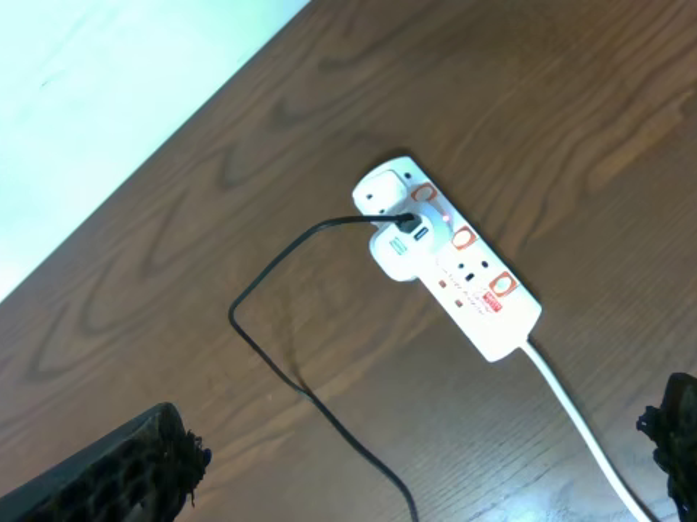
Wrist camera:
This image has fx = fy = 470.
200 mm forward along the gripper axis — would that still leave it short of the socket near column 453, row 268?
Yes.

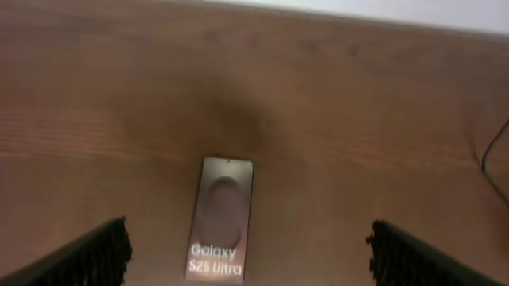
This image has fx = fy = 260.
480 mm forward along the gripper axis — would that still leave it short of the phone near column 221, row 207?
No.

